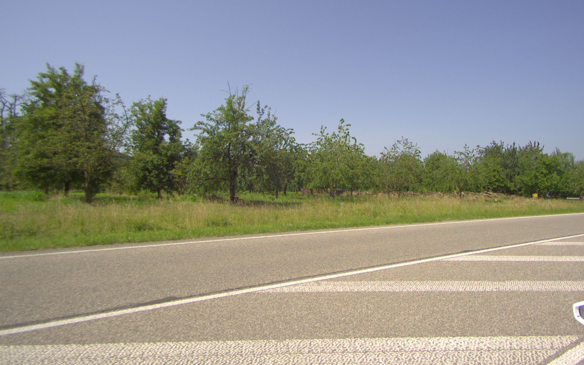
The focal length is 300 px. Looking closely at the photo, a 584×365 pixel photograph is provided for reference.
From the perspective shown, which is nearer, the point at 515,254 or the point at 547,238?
the point at 515,254

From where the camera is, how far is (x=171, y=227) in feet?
33.3

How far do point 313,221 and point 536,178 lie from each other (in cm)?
4266

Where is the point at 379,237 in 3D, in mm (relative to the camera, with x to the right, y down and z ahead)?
(2514, 1526, 8642)

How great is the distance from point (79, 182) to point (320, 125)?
17.4 m

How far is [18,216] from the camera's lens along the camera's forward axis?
9112mm

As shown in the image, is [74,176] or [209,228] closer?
[209,228]

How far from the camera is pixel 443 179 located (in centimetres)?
3346

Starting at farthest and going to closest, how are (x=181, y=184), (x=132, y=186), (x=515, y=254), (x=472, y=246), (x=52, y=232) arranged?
(x=132, y=186) > (x=181, y=184) > (x=52, y=232) > (x=472, y=246) > (x=515, y=254)

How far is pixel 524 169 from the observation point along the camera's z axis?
41995 millimetres

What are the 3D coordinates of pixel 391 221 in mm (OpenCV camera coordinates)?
(4070, 1555, 12360)

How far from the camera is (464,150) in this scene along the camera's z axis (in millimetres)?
34125

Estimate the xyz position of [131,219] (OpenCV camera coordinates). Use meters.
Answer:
(-5.14, 1.15, 9.70)

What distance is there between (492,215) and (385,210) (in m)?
5.79

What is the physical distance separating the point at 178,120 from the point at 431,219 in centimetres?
2213

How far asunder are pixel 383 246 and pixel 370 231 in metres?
2.46

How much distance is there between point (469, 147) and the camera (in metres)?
33.7

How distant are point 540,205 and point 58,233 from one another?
29470mm

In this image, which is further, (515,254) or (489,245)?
(489,245)

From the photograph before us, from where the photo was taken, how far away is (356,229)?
10.2m

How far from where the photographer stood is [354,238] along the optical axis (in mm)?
8313

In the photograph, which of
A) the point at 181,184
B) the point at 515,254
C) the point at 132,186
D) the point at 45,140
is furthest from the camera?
the point at 132,186

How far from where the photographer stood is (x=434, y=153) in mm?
49086
